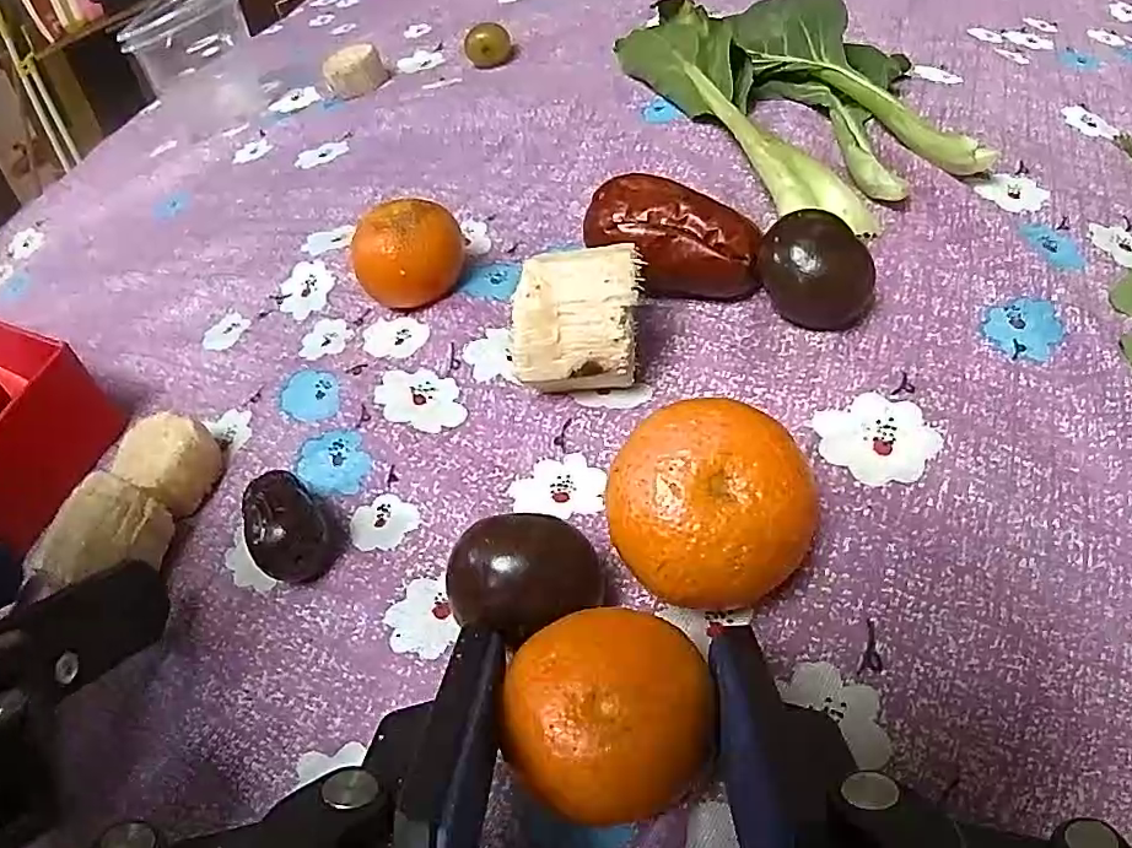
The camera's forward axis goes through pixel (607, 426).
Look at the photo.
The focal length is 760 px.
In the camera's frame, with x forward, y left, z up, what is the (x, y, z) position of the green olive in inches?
(12.8, 2.2, 7.8)
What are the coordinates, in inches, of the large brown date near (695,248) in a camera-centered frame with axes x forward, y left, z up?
(7.0, -0.9, 1.9)
